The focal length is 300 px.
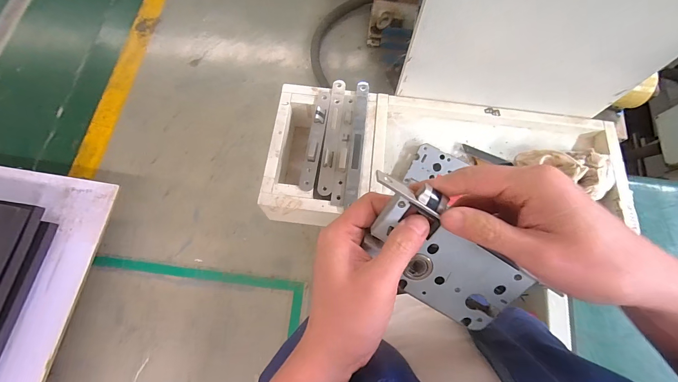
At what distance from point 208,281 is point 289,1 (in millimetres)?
1887

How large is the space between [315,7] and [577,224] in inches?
90.64

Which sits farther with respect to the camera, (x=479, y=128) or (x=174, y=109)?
(x=174, y=109)

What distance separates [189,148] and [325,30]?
3.829 ft

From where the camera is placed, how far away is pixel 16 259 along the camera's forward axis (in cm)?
124.3

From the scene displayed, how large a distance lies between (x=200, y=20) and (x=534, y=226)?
2393 mm

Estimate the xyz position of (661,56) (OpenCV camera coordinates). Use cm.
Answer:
(42.0, -17.5, 39.4)

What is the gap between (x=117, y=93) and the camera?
1.797m

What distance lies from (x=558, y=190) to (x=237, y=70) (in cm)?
199.0

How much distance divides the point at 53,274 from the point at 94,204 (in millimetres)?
351

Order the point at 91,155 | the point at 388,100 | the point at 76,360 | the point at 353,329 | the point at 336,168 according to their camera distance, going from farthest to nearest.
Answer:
the point at 91,155, the point at 76,360, the point at 388,100, the point at 336,168, the point at 353,329

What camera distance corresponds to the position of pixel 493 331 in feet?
0.854

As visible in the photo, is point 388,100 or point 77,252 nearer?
point 388,100

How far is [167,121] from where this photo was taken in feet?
5.807

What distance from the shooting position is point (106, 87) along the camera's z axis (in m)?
1.800

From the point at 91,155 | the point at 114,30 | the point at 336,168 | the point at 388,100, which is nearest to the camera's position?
the point at 336,168

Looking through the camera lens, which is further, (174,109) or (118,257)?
(174,109)

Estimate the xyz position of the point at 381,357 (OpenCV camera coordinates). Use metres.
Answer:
(0.035, 0.136, 0.248)

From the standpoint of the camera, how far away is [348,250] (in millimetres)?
222

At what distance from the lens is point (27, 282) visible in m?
1.307

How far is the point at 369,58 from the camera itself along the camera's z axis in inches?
78.74

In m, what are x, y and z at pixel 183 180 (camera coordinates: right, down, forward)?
(-0.891, -0.062, 1.733)

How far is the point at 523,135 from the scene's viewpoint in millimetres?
526
